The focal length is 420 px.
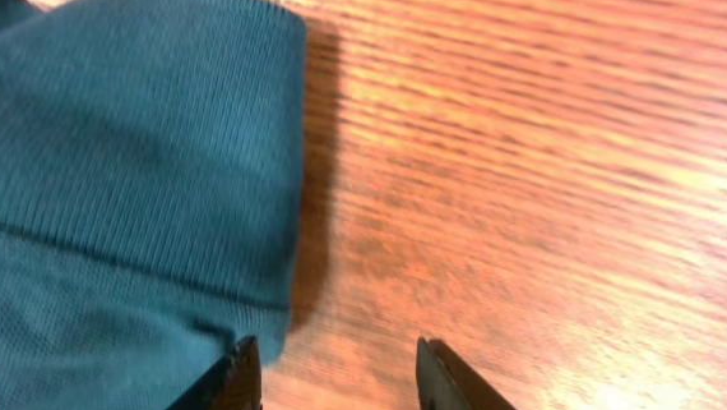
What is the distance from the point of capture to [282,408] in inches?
5.27

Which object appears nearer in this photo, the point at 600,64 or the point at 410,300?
the point at 600,64

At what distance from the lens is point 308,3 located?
0.10 meters

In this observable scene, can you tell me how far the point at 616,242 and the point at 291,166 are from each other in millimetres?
82

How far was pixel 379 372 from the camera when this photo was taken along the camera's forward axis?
0.12 meters

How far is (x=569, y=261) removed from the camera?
106mm

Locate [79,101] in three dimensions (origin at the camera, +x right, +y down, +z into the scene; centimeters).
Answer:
(-6.5, -2.4, 9.2)

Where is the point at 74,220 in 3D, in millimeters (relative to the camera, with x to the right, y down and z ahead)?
(-64, 3, 89)

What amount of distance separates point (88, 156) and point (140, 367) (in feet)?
0.19

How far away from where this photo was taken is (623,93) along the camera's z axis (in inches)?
3.72

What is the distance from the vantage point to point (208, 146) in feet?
0.32

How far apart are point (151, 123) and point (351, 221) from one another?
55mm

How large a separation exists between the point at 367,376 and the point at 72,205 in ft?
0.30

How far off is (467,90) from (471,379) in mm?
64

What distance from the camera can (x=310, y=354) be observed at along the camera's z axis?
12.7 cm

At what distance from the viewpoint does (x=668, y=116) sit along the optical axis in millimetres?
94

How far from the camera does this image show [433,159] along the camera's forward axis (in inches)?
4.14

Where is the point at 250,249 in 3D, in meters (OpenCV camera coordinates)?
(-0.028, 0.011, 0.101)

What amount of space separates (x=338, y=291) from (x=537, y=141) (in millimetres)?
66
